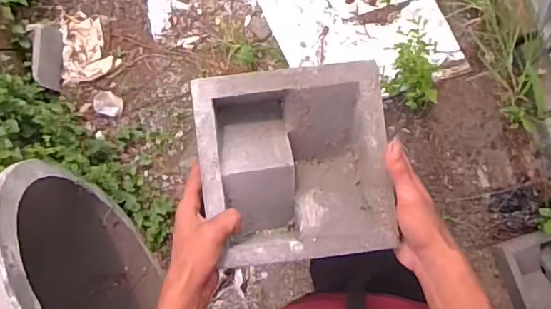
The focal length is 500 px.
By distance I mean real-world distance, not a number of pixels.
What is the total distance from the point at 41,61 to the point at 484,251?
57.35 inches

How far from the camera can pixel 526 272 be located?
139.5 centimetres

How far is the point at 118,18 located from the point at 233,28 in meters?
0.39

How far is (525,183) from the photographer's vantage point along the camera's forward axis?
1.45m

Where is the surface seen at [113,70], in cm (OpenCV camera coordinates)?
(-53.0, -27.6, 163.4)

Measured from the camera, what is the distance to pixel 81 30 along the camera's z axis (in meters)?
1.64

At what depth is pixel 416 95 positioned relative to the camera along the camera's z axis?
142.6 cm

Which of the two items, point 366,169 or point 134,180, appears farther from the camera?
point 134,180

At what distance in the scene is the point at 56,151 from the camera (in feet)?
4.31

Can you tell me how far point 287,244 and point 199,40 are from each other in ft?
4.04

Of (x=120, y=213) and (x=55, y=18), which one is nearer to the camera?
(x=120, y=213)

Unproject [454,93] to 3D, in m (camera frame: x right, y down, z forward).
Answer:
(0.534, -0.183, 1.510)

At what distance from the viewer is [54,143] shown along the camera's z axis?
132.5 centimetres

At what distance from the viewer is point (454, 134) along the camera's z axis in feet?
4.92

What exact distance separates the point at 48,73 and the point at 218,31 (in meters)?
0.55

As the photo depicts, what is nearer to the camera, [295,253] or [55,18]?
[295,253]

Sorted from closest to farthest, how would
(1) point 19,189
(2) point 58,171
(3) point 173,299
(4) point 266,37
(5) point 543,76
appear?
(3) point 173,299 → (1) point 19,189 → (2) point 58,171 → (5) point 543,76 → (4) point 266,37

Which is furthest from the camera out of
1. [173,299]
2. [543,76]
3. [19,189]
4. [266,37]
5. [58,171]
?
[266,37]

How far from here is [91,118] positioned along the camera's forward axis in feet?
5.29

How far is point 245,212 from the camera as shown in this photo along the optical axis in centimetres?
56.6

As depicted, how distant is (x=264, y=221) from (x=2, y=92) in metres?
1.01

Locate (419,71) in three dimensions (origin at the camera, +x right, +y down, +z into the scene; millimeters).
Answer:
(391, -225, 1374)

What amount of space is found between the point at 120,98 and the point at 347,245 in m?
1.25
